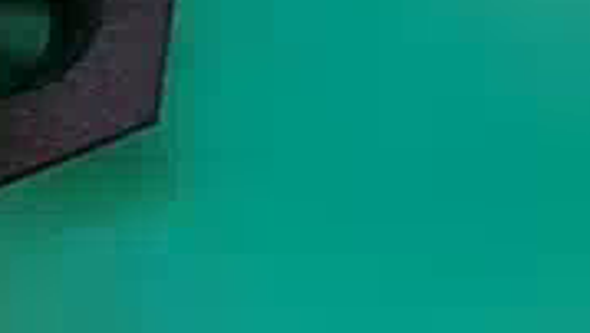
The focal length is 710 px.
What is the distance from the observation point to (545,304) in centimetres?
39.6

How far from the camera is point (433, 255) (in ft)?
1.202

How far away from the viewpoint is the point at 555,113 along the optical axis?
38.8cm

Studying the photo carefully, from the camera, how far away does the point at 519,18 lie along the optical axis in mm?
376

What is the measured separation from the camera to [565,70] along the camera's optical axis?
0.389 meters

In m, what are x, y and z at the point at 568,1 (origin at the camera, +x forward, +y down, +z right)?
(0.387, -0.096, 0.157)

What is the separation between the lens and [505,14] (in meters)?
0.373

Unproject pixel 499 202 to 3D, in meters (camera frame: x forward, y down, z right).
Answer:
(0.379, 0.020, 0.112)

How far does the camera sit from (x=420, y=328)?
1.199 feet

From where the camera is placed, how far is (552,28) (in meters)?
0.384

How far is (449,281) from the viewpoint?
37.1cm
